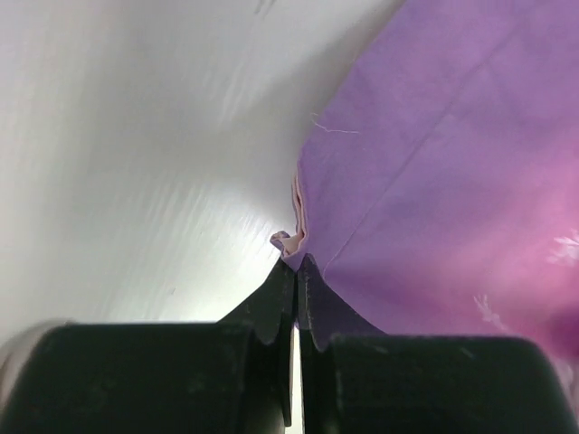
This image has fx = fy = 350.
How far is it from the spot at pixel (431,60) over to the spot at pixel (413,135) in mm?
34
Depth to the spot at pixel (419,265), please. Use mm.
208
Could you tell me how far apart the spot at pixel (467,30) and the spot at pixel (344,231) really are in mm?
109
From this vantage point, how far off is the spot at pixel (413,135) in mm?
174
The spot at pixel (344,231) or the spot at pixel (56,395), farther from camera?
spot at pixel (344,231)
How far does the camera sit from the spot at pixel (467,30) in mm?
158
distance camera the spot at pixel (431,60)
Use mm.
161
